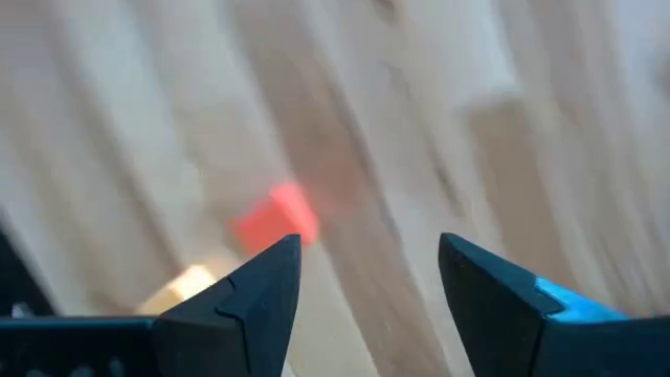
gripper advance to level with the orange block	0.087m.
sideways offset of the orange block from fingertips	0.045m to the left.
